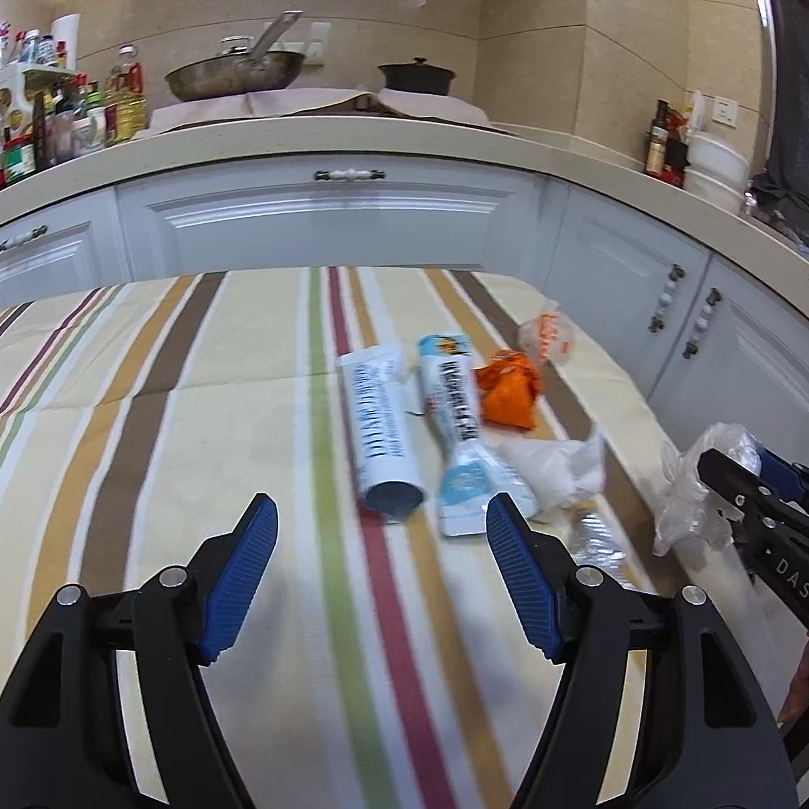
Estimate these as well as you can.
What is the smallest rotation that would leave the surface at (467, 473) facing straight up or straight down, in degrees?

53°

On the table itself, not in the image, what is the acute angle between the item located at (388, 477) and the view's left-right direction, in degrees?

79°

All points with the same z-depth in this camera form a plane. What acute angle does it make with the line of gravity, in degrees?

41°

